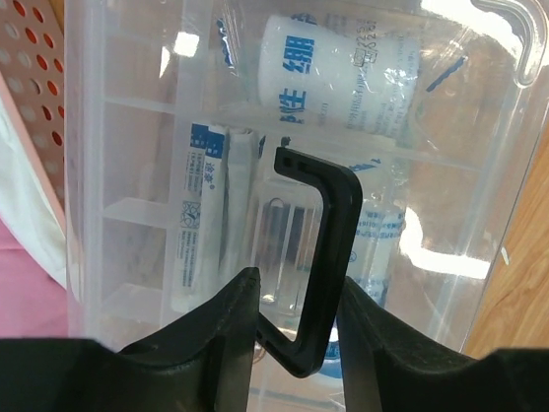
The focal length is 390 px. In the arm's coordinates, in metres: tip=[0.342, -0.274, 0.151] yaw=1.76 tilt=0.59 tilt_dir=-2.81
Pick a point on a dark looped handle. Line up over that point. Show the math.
Dark looped handle: at (300, 356)
Spot straight below the gripper: (298, 274)
Gap right in the image: about 0.004 m
Gap up in the image: about -0.018 m
Image right, in the arm's axes = (cos(yaw), sin(yaw)) = (cos(1.76), sin(1.76)) = (-0.188, 0.982)
Image up, in the arm's axes = (-sin(yaw), cos(yaw)) = (-0.982, -0.188)
Move = gap right * image right + gap up * image up = 0.004 * (-0.188, 0.982) + (-0.018) * (-0.982, -0.188) = (0.017, 0.007) m
New position = tip + move = (0.342, -0.274) + (0.017, 0.007) = (0.359, -0.267) m
Length of the move = sqrt(0.017^2 + 0.007^2) = 0.018 m
Lined up before the move (within 0.02 m)? 0.018 < 0.02, so yes
